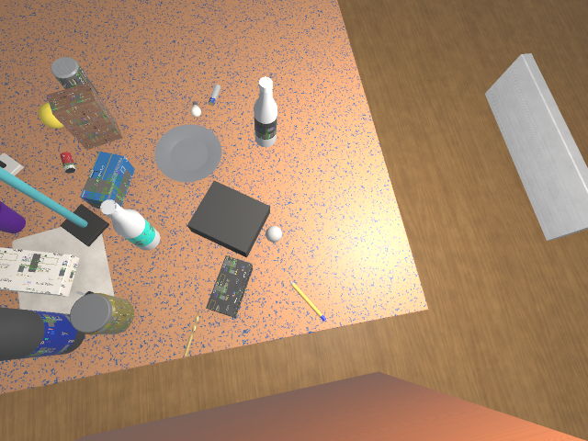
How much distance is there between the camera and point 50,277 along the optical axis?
77.5cm

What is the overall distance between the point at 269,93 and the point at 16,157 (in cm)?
70.1

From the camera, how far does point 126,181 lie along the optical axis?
884mm

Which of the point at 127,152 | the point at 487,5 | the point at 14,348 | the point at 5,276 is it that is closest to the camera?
the point at 14,348

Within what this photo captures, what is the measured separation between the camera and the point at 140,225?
0.731 metres

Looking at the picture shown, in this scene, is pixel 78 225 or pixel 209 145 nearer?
pixel 78 225

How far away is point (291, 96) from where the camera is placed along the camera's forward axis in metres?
1.036

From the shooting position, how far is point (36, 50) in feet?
3.320

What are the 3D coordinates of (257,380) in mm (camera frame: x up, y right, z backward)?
(-625, -142, -1326)

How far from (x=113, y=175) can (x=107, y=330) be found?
1.205ft

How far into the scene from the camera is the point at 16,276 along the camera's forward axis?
771 millimetres

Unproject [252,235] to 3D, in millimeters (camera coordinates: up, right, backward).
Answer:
(-37, -102, -831)

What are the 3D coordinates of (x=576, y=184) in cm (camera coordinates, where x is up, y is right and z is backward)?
(15.3, 118.8, -143.0)

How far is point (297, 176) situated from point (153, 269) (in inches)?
17.54

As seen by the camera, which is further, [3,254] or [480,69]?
[480,69]

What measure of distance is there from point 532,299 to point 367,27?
1.657m

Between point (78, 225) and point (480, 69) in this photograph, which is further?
point (480, 69)

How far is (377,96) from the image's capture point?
1.802m

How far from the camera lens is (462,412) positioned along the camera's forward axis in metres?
0.702

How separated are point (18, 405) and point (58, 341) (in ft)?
2.871

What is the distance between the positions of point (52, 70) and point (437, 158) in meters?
1.586

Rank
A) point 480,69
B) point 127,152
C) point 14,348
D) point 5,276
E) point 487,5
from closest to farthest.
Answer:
point 14,348, point 5,276, point 127,152, point 480,69, point 487,5

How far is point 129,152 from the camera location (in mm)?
934
